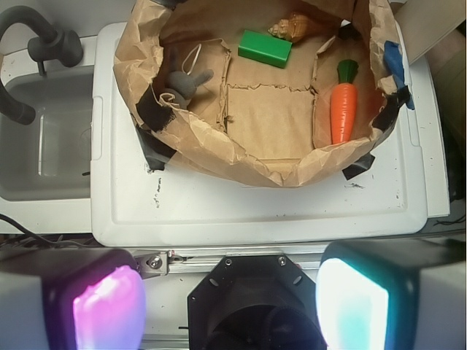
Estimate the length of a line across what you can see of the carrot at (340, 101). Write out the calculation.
Actual span ≈ 2.8 cm
Edge pixels: (330, 101), (356, 102)
Apparent span = √((356 - 330)² + (102 - 101)²) = 26 px
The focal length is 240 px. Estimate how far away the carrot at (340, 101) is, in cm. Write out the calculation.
Distance = focal length · actual span / apparent span = 240 · 2.8 / 26 = 25.8 cm
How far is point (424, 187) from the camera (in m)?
0.279
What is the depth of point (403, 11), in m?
0.278
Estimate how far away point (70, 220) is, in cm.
29.7
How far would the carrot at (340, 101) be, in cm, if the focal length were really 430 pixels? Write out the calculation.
Distance = focal length · actual span / apparent span = 430 · 2.8 / 26 = 46.3 cm
